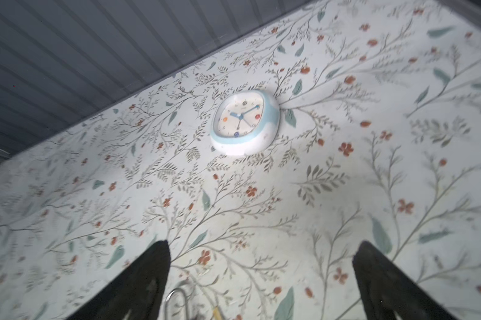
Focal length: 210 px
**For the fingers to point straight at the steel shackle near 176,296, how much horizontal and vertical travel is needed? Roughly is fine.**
Roughly 98 millimetres left and 175 millimetres down.

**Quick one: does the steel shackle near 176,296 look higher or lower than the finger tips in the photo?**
In the photo, the steel shackle near 176,296 appears lower than the finger tips.

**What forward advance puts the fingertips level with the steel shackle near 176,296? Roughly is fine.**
About 73 millimetres along the axis.

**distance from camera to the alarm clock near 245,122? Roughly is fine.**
Roughly 293 millimetres from the viewpoint.

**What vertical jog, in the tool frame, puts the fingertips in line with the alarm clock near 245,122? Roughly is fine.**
Move the gripper 29 millimetres down.

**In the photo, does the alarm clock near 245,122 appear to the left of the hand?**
yes

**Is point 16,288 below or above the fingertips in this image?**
In the image, point 16,288 is below the fingertips.

